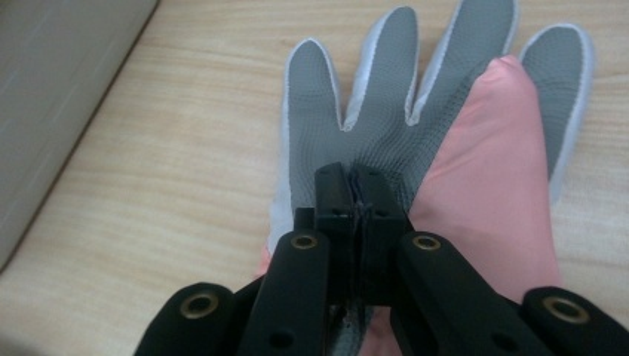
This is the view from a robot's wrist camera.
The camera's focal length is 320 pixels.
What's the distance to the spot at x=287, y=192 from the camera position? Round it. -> approx. 12 centimeters
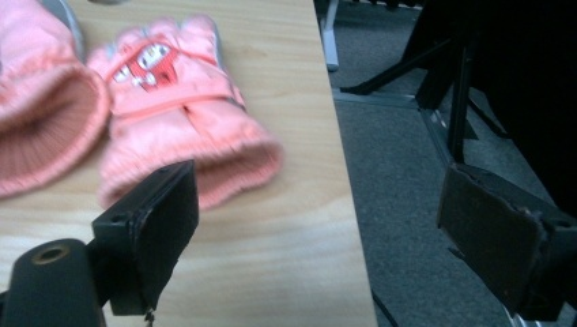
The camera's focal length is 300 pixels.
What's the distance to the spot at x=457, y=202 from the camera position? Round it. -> approx. 8 centimeters
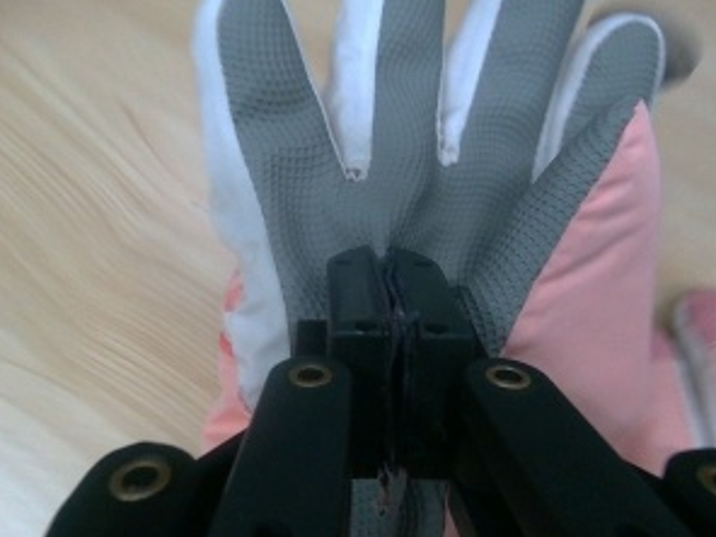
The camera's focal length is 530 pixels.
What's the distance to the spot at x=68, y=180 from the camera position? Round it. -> approx. 20 centimeters
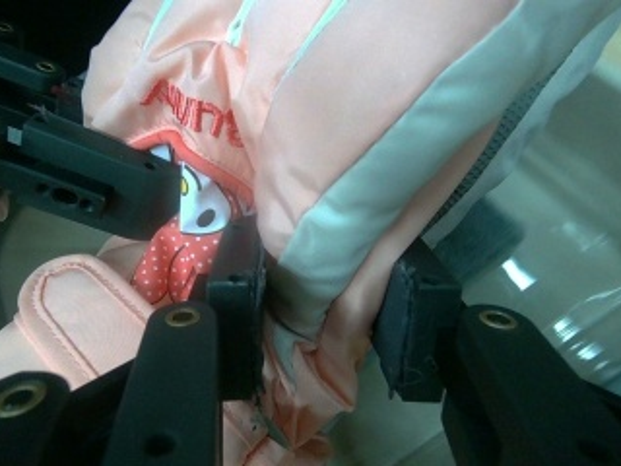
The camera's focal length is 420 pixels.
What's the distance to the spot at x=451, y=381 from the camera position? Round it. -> approx. 8 centimeters
